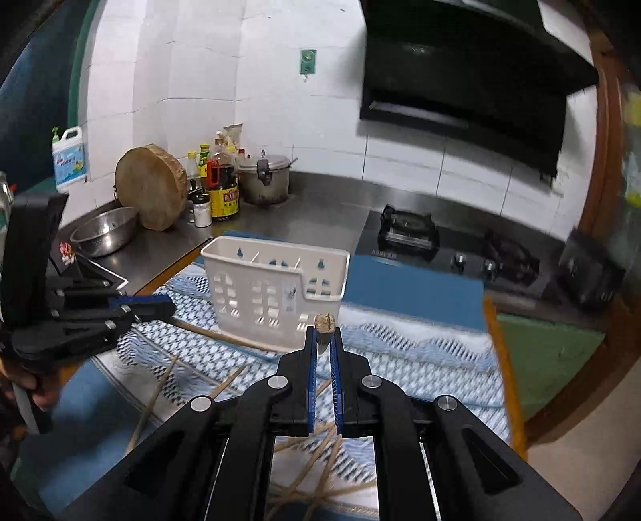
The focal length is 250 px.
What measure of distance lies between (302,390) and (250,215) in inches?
34.20

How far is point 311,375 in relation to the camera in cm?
8.9

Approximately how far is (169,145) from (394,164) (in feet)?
2.943

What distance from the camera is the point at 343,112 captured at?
2.864 feet

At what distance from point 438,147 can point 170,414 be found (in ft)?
3.739

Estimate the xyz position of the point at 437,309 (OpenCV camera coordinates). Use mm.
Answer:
(234, 74, 449)

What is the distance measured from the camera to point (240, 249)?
0.352 m

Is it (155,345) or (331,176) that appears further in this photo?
(331,176)

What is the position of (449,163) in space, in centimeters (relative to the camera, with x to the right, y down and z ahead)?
(53.7, -45.2, 84.9)

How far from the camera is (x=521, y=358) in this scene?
1.826 feet

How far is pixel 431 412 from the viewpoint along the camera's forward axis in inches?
2.64

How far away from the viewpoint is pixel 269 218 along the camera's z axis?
0.854m

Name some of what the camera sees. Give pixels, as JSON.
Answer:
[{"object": "chopstick", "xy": [323, 323]}]

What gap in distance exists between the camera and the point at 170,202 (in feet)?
2.139

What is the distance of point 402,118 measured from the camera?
769 millimetres

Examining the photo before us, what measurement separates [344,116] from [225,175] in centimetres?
54.7

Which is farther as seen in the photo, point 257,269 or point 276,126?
point 276,126

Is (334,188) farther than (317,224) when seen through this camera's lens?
Yes
